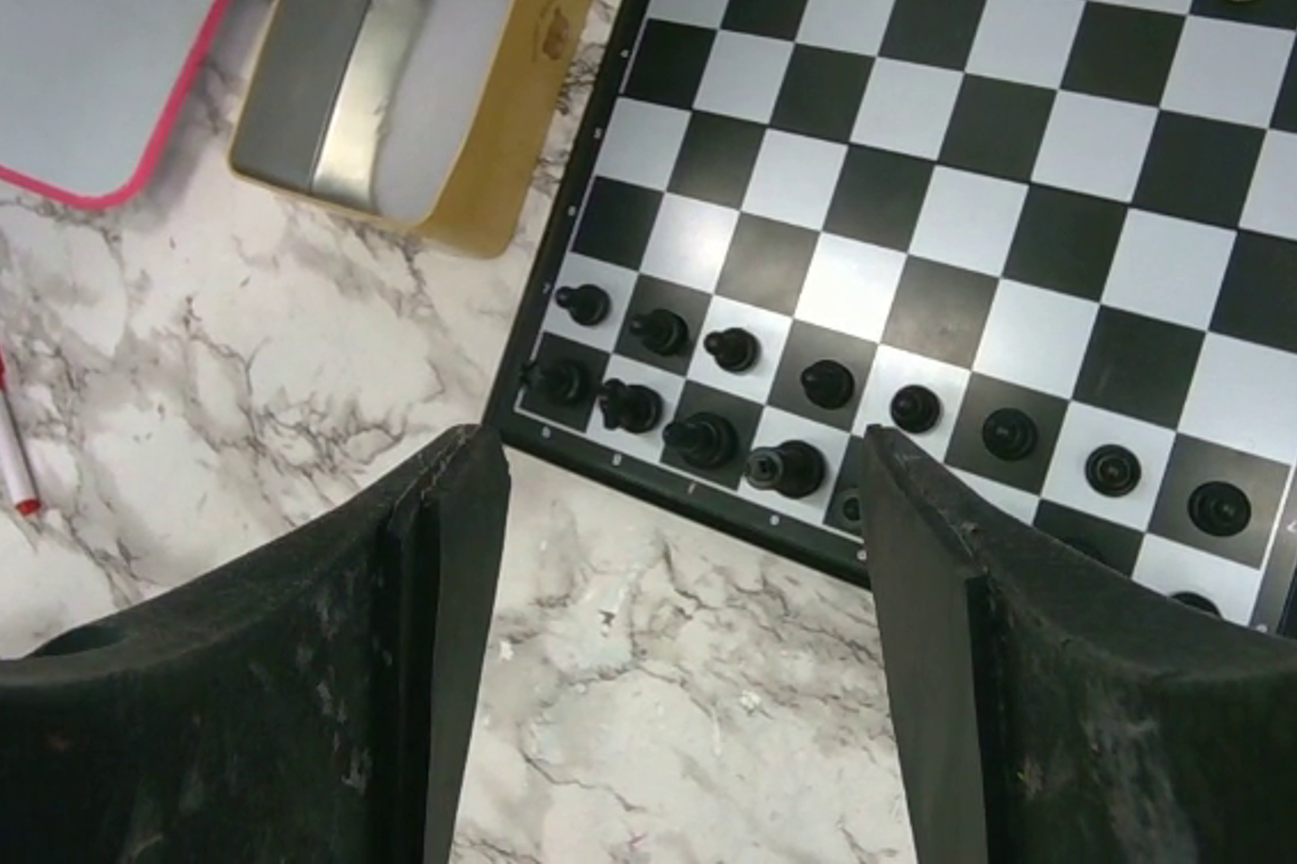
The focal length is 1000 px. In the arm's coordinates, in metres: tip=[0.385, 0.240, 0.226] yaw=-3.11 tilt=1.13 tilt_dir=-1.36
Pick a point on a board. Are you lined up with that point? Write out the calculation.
Board: pixel (1034, 186)
Going straight down, the gripper lands at: (912, 499)
Gap right in the picture: about 0.046 m
Gap up in the picture: about 0.099 m
Picture right, in the arm's axes = (cos(yaw), sin(yaw)) = (cos(-3.11), sin(-3.11)) = (-1.000, -0.032)
Picture up, in the arm's axes = (-sin(yaw), cos(yaw)) = (0.032, -1.000)
Move = gap right * picture right + gap up * picture up = 0.046 * (-1.000, -0.032) + 0.099 * (0.032, -1.000) = (-0.043, -0.100) m
Target = tip + move = (0.385, 0.240) + (-0.043, -0.100) = (0.342, 0.140) m
Distance to move = sqrt((-0.043)^2 + (-0.100)^2) = 0.109 m
Lined up (within 0.02 m)? 0.109 >= 0.02, so no
